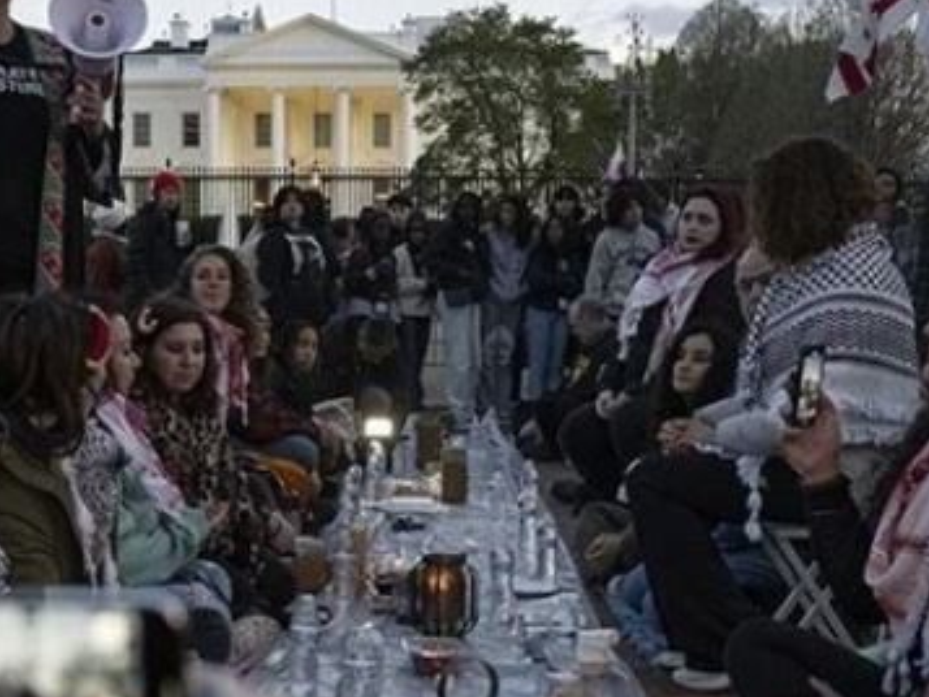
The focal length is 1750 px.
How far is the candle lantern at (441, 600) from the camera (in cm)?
537.7
